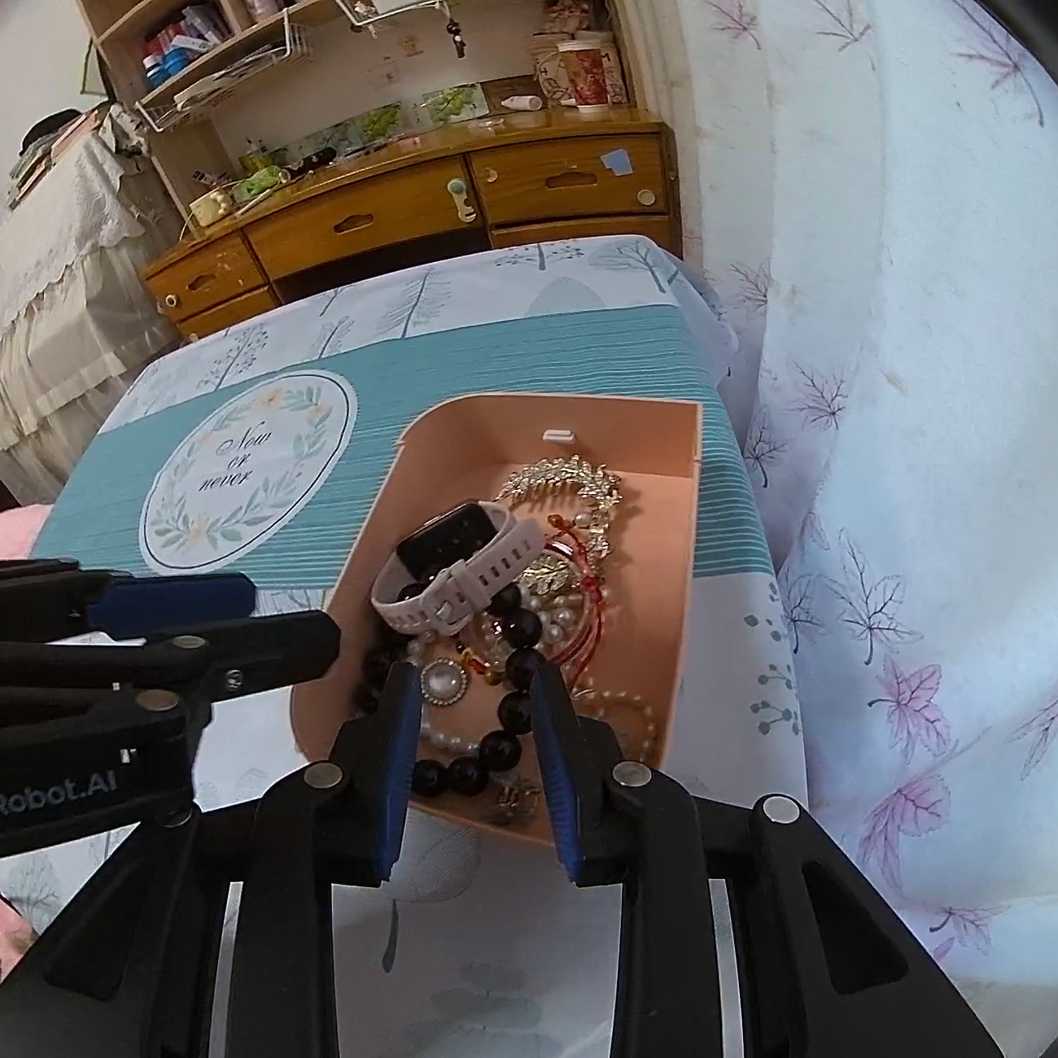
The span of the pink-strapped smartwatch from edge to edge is 6.6 cm.
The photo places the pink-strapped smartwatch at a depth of 17.3 cm.
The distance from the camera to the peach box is 24.8 cm.
